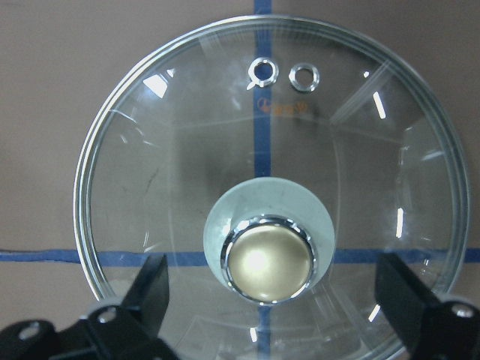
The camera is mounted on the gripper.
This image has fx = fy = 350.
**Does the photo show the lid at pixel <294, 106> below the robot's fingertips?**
no

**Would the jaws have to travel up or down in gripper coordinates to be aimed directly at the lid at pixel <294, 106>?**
up

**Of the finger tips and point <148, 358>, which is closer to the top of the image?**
the finger tips

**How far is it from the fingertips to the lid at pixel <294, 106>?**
9.3 centimetres

